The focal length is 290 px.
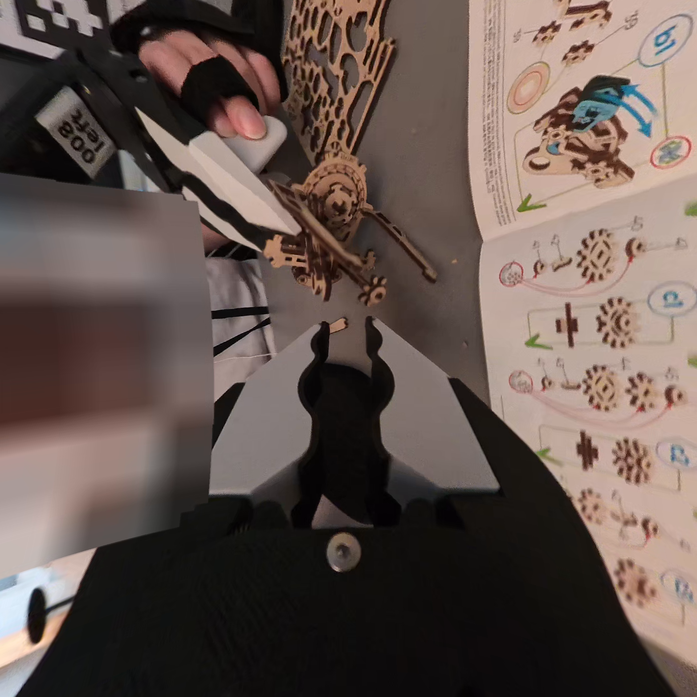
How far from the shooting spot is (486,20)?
122 millimetres

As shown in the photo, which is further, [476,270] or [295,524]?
[295,524]

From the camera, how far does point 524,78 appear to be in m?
0.109

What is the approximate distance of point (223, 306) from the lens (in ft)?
1.327

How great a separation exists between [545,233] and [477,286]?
0.035 metres

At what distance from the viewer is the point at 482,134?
12.4 cm

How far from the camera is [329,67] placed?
0.220 metres

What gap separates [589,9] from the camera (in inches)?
3.63

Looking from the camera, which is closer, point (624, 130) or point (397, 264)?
point (624, 130)

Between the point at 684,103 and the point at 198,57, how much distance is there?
0.694 feet

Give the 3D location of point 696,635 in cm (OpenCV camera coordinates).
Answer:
(11.1, 9.1, 9.3)

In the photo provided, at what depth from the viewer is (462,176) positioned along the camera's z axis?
141 mm

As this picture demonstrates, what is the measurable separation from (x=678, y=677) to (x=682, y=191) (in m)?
0.156

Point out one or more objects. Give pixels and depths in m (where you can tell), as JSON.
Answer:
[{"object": "open instruction booklet", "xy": [584, 264], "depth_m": 0.103}, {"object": "small wooden peg", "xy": [338, 325], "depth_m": 0.249}, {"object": "model", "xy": [331, 222]}, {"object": "punched-out wooden sheet", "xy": [340, 56], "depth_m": 0.201}]

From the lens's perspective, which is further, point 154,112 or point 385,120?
point 385,120

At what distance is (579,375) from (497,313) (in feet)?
0.127

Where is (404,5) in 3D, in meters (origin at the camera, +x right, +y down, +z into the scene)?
(0.030, -0.184, 0.156)

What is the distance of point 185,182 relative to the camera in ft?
0.606
